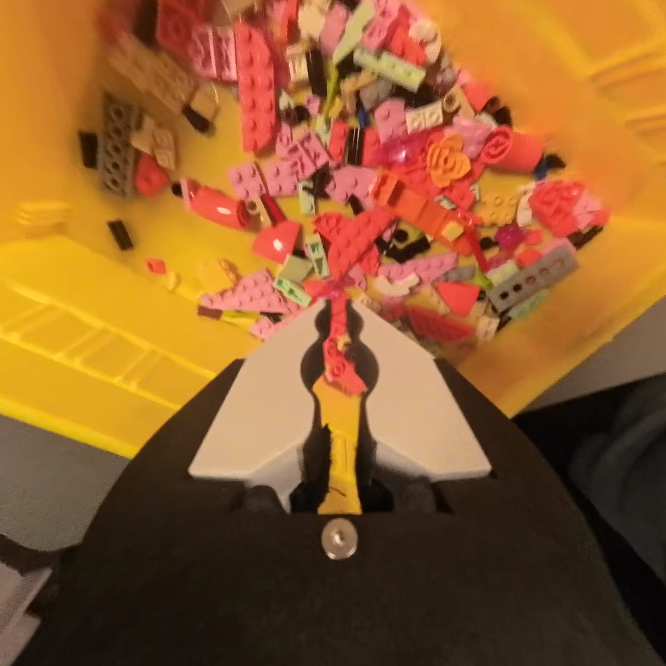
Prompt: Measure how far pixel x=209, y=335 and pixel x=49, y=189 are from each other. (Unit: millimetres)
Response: 106 millimetres.

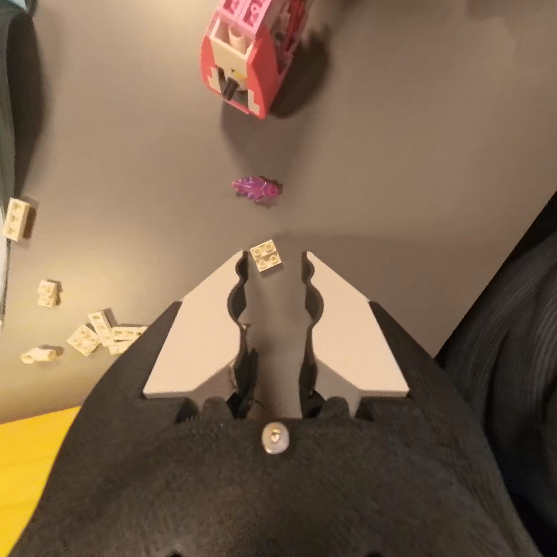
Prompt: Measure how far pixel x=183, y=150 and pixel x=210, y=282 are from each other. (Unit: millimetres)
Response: 91 millimetres.

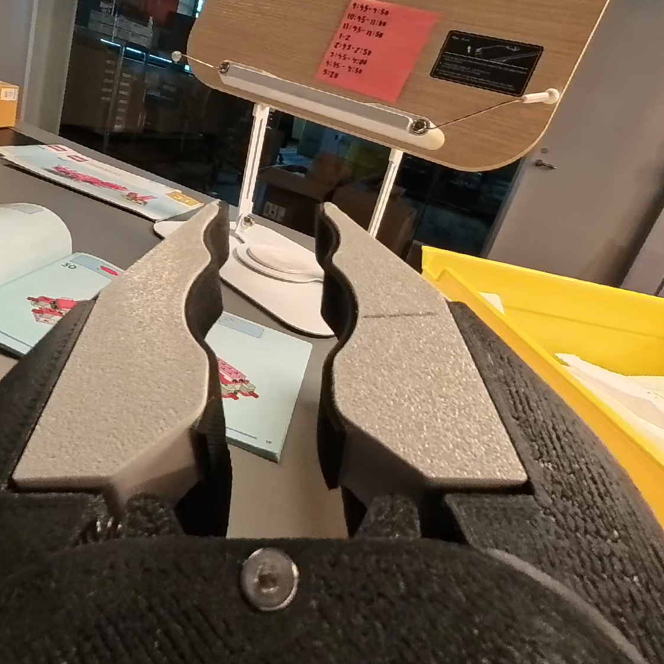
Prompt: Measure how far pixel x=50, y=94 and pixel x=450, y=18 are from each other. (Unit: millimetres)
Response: 3780 millimetres.

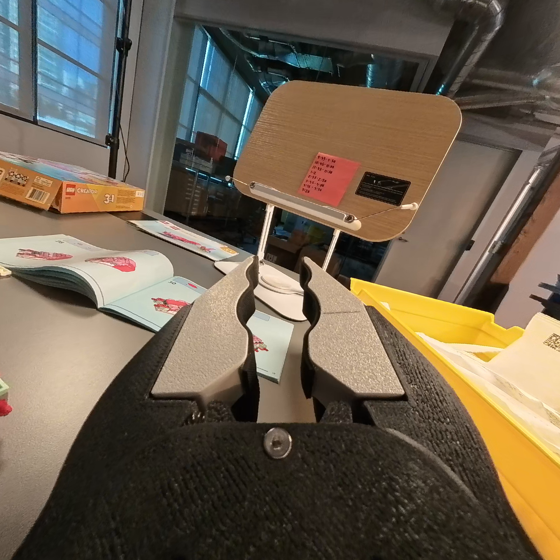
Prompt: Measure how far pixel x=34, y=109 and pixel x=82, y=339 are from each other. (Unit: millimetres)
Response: 3464 millimetres.

